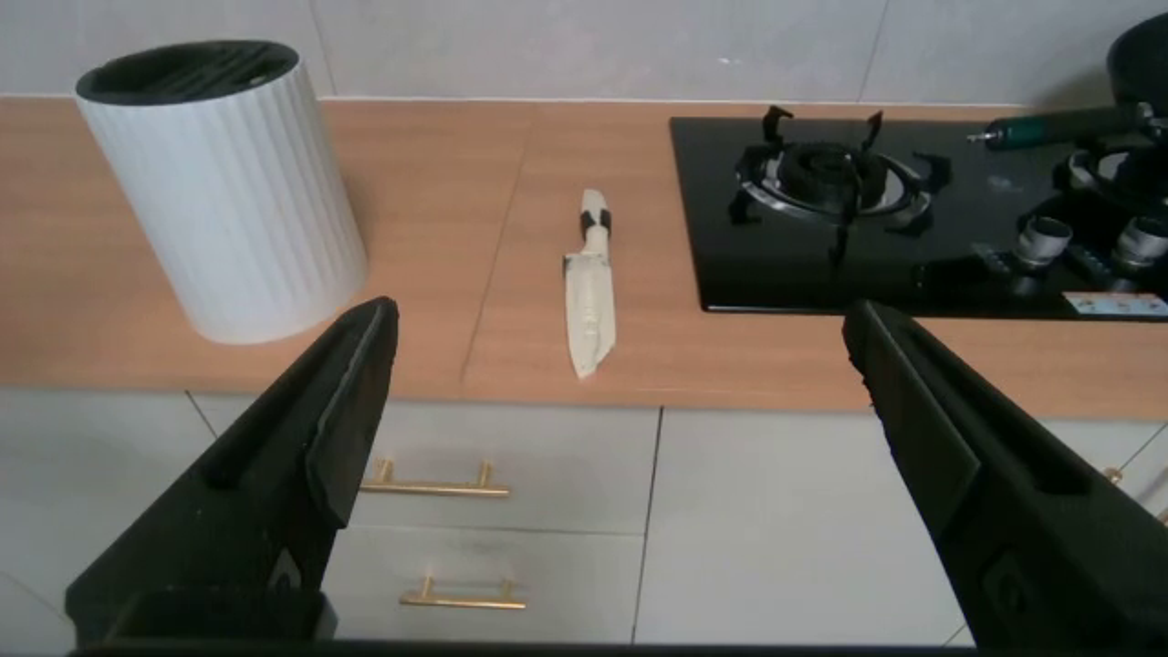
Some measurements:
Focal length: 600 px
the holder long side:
23.4 cm
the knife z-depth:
51.8 cm
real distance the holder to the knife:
28.4 cm
